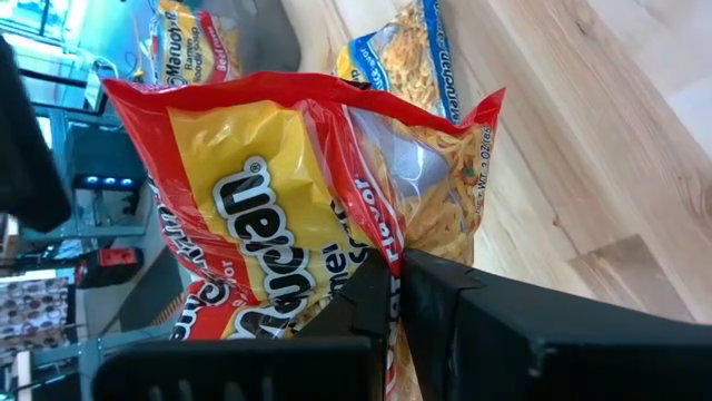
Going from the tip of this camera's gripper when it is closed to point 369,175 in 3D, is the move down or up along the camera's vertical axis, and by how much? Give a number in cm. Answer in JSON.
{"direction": "up", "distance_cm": 2.7}

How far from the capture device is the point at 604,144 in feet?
0.68

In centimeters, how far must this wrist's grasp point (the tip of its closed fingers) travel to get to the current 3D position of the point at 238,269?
4.7

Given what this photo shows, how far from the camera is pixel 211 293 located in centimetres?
11.7

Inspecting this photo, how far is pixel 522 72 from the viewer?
24.3 cm

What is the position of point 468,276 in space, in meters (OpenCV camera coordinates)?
(0.022, 0.014, 0.071)

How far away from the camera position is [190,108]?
0.313 feet

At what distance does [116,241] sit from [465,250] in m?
3.17

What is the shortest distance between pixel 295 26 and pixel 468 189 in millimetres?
381

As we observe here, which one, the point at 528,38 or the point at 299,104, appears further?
the point at 528,38

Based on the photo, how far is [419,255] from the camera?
3.63 inches

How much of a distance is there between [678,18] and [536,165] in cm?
10.0

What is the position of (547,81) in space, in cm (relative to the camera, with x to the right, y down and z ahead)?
(12.2, -7.9, 23.1)

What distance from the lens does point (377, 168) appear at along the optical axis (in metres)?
0.10

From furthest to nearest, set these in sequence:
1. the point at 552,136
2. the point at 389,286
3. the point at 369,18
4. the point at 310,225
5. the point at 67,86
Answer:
the point at 67,86
the point at 369,18
the point at 552,136
the point at 310,225
the point at 389,286

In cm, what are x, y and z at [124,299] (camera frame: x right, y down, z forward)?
(-195.1, 78.7, 295.8)

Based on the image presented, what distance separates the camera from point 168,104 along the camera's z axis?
0.09 meters

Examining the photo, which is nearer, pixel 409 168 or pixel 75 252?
pixel 409 168

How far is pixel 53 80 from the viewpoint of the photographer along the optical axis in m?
3.15

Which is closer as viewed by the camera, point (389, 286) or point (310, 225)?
point (389, 286)

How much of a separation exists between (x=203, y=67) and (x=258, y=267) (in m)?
0.38

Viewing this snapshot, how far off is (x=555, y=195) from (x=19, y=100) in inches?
10.32

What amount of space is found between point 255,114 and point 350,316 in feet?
0.21

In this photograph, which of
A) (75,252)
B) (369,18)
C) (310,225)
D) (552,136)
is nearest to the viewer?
(310,225)

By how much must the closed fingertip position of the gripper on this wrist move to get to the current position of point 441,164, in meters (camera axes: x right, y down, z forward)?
(0.015, -0.031, 0.001)

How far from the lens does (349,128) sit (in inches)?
4.13

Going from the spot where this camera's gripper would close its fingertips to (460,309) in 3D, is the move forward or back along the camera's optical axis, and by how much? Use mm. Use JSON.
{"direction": "back", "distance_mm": 51}
